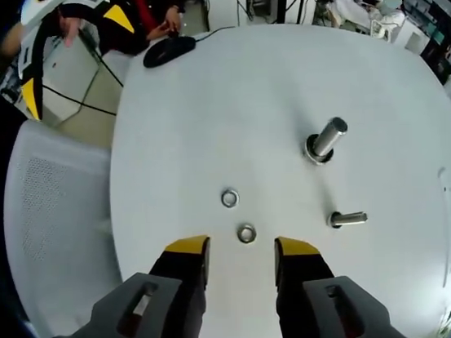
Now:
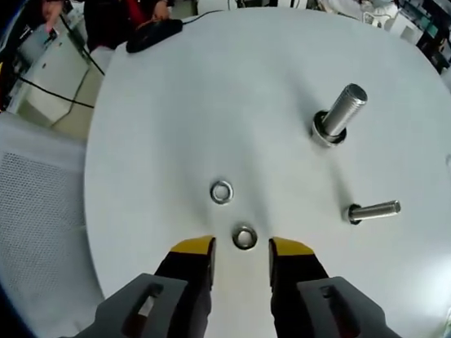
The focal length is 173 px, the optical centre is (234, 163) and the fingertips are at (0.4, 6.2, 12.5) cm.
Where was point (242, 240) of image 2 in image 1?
[244, 236]
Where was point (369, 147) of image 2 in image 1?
[355, 163]
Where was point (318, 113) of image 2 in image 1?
[311, 135]
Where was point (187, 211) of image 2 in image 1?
[201, 213]
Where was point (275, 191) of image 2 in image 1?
[272, 199]
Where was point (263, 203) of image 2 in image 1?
[262, 208]
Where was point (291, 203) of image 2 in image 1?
[284, 209]
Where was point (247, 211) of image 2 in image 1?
[249, 213]
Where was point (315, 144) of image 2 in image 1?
[306, 162]
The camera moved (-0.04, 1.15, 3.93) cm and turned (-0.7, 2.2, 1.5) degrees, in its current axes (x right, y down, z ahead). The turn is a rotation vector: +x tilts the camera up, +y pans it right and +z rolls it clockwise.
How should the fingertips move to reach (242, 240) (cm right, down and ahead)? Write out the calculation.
Same point in image 1: (244, 236)
Lens distortion: small
Corrected for the turn = (244, 236) rotated by (0.7, -2.2, -1.5) degrees = (239, 233)
Shift in y = 233 − 240 = -7 px, too small to triangulate
Depth by eye ≈ 12.7 cm
Right of the camera ≈ 0.6 cm
Down from the camera ≈ 6.1 cm
Offset = (right, down, depth) − fingertips = (0.6, 6.1, 12.7) − (0.4, 6.2, 12.5) = (0.2, -0.1, 0.2) cm
Between the fingers? yes
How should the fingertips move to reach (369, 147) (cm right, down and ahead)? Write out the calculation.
Same point in image 1: (355, 163)
Lens distortion: too large to triangulate
Depth by eye ≈ 14.7 cm
Right of the camera ≈ 14.6 cm
Down from the camera ≈ -1.8 cm
Offset = (right, down, depth) − fingertips = (14.6, -1.8, 14.7) − (0.4, 6.2, 12.5) = (14.2, -8.0, 2.2) cm
Between the fingers? no
